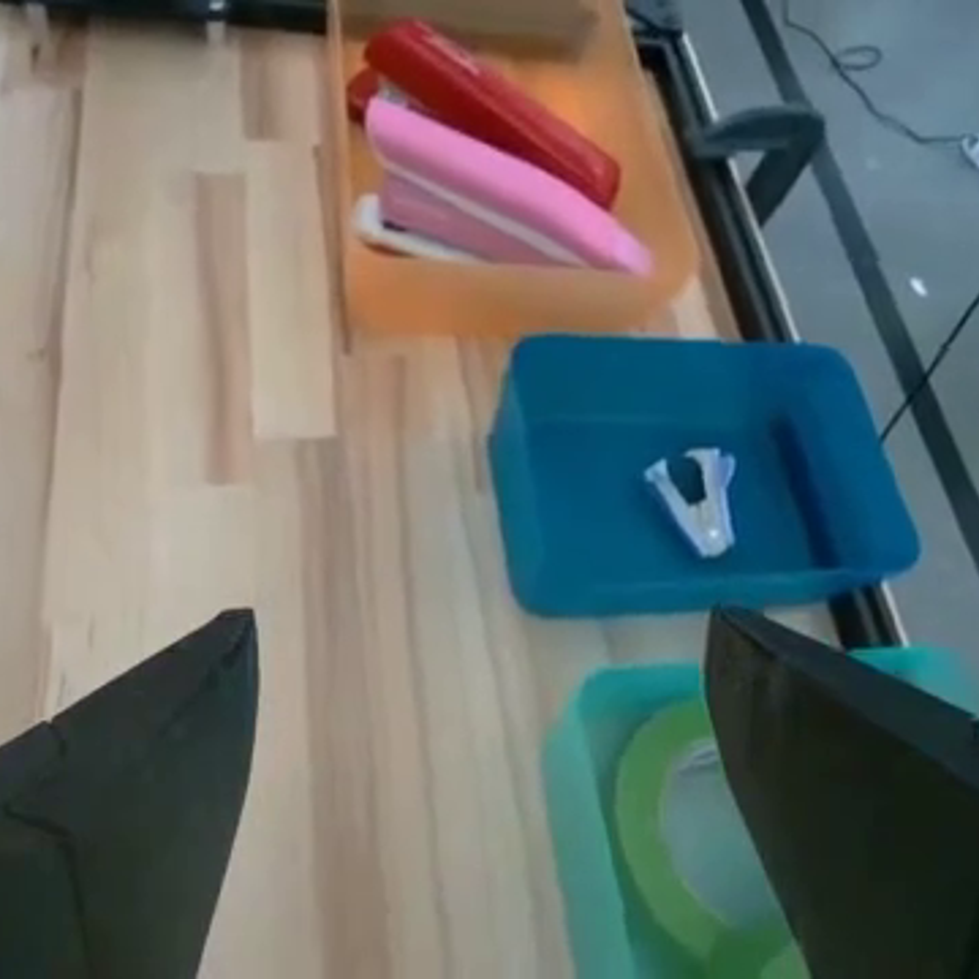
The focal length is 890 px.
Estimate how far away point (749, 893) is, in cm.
38.0
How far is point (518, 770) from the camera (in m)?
0.392
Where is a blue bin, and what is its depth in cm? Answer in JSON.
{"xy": [613, 398], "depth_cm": 46.2}
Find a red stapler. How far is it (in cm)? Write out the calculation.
Position in the image: (460, 93)
Edge pixels: (367, 61), (596, 145)
Size in pixels = √((596 - 367)² + (145 - 61)²) = 244 px
Real size ≈ 14.2 cm
Distance = focal length · real size / size in pixels = 890 · 14.2 / 244 = 51.8 cm
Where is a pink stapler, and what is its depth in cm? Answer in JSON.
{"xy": [466, 194], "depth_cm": 45.9}
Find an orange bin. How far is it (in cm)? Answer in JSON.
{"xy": [406, 295], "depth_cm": 45.2}
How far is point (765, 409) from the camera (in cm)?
48.6
